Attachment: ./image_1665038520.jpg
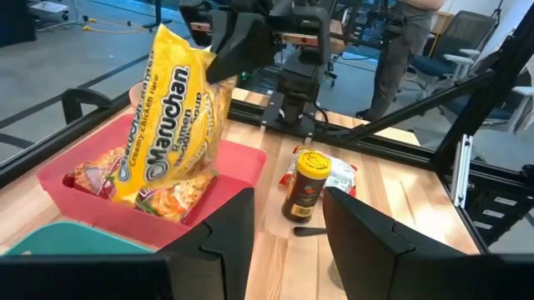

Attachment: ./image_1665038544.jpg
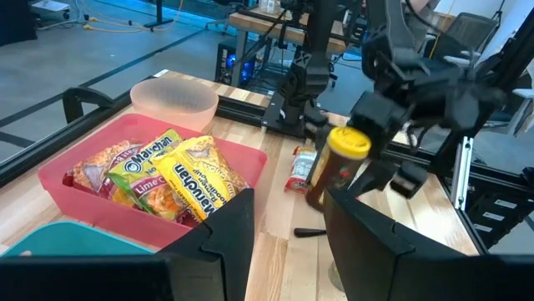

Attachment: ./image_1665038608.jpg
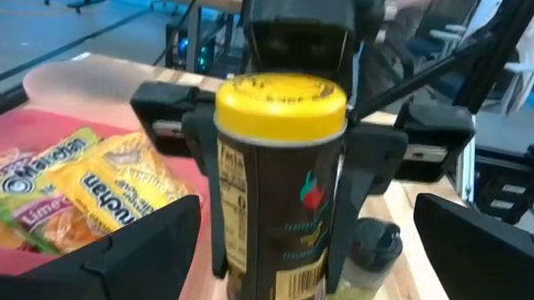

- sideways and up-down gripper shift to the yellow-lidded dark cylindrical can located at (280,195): 1.1 centimetres to the left and 0.2 centimetres up
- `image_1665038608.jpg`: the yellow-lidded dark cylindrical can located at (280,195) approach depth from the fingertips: 0.6 centimetres
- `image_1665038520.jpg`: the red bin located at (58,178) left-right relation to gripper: left
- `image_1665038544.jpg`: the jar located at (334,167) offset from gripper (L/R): 6.5 centimetres to the right
